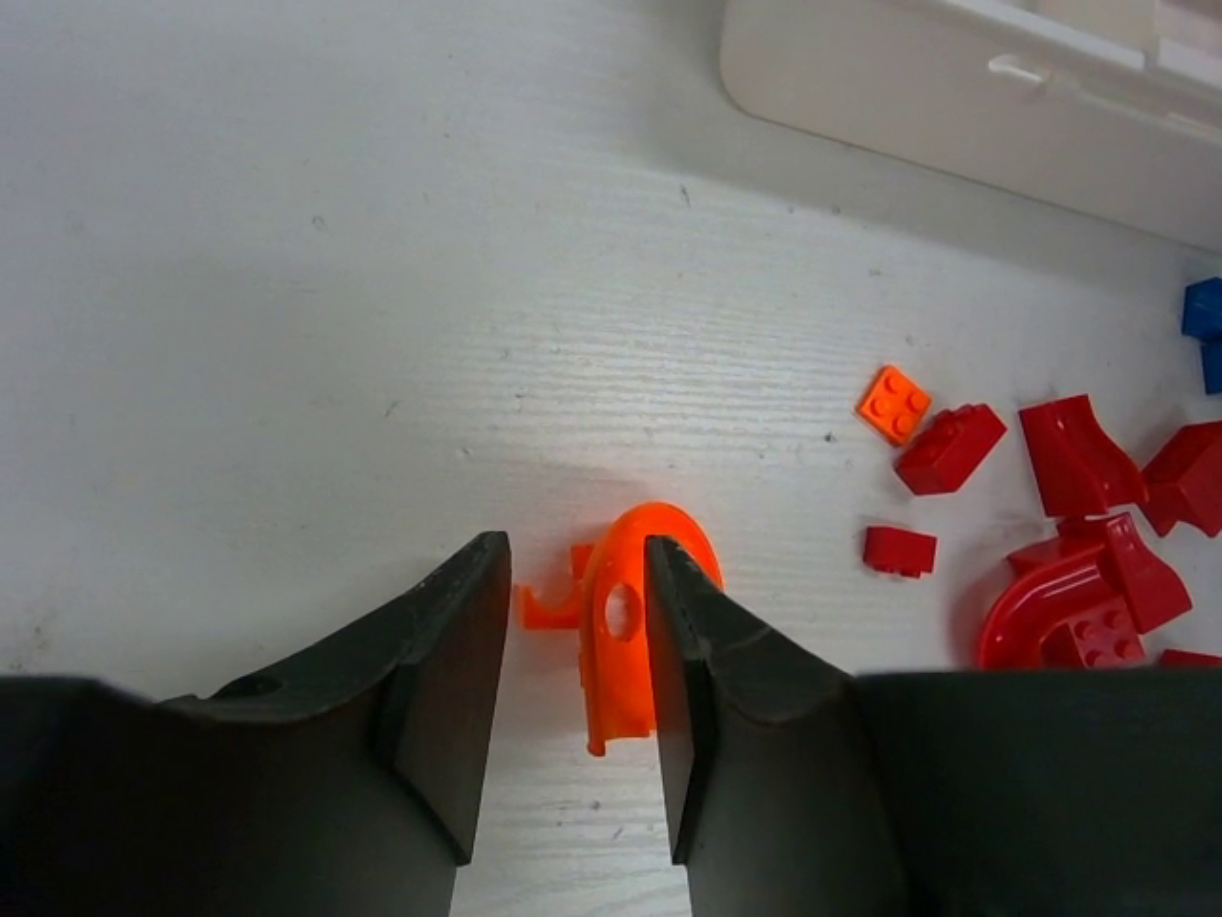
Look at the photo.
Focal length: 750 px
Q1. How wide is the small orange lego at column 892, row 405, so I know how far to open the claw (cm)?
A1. 1.7 cm

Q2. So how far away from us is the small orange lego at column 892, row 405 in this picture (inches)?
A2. 7.8 in

